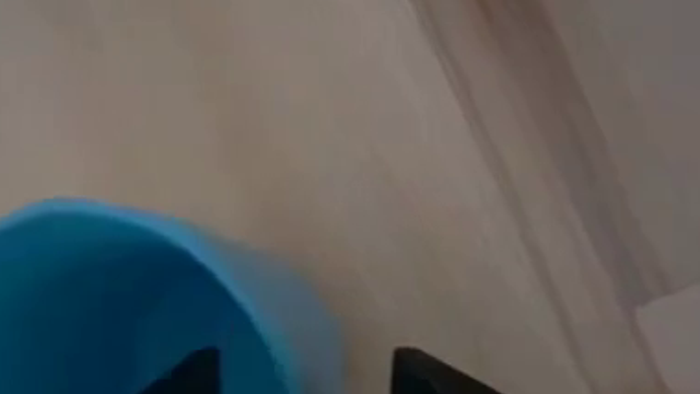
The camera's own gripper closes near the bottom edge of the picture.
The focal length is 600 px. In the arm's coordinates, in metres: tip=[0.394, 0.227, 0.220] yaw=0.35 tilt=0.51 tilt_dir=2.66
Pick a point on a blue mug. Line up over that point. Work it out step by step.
Blue mug: pixel (65, 306)
Where the gripper would land: (318, 378)
Gap right in the image ≈ -0.078 m
Gap up in the image ≈ 0.011 m
Image right, in the arm's axes = (cos(yaw), sin(yaw)) = (cos(0.35), sin(0.35)) = (0.939, 0.343)
Image up, in the arm's axes = (-sin(yaw), cos(yaw)) = (-0.343, 0.939)
Move = gap right * image right + gap up * image up = -0.078 * (0.939, 0.343) + 0.011 * (-0.343, 0.939) = (-0.077, -0.016) m
New position = tip + move = (0.394, 0.227) + (-0.077, -0.016) = (0.317, 0.211) m
Length of the move = sqrt((-0.077)^2 + (-0.016)^2) = 0.079 m
Lined up to begin with (within 0.02 m)? 0.079 >= 0.02, so no
